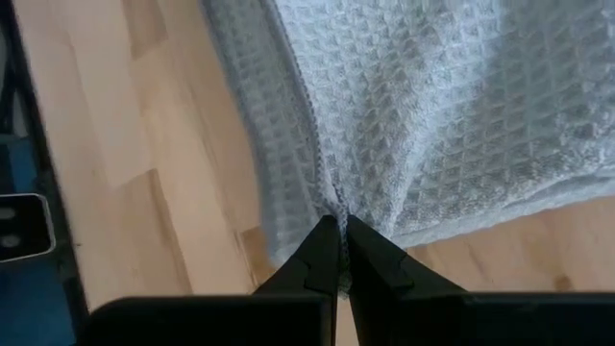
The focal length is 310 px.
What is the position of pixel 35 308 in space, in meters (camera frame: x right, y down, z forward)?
(-0.198, 0.096, 0.223)

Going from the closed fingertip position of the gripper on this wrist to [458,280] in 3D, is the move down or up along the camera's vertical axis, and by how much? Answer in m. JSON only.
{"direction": "down", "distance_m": 0.025}

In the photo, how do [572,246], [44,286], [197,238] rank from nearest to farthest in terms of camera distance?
[572,246], [197,238], [44,286]

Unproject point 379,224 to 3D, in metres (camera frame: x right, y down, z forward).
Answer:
(0.027, 0.019, 0.119)

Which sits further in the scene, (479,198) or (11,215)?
(11,215)

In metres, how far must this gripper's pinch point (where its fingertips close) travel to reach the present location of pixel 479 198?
0.06

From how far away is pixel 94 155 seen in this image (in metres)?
0.21

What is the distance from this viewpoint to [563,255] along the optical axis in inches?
4.47

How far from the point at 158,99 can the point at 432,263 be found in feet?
0.57

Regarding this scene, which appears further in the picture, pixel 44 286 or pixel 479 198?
pixel 44 286

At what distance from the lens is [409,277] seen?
0.207 feet

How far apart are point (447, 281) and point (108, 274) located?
8.61 inches

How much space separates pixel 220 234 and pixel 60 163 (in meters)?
0.14

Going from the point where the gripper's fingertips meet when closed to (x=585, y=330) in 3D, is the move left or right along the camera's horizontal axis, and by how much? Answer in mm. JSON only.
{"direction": "right", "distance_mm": 21}

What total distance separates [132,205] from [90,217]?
1.60 inches

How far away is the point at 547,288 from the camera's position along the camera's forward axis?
0.379 ft

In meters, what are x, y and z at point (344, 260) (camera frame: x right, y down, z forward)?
(0.010, 0.025, 0.090)

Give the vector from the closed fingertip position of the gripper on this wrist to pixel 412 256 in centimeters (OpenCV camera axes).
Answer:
(3.3, 1.6, 2.3)

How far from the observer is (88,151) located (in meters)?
0.21

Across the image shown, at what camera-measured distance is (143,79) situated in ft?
0.62

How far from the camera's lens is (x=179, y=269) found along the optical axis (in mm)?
181

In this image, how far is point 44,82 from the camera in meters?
0.23

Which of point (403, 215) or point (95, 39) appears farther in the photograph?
point (95, 39)

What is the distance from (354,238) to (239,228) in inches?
3.74

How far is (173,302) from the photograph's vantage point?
0.113 ft

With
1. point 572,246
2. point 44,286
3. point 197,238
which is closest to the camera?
point 572,246

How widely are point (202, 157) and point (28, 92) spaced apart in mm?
168
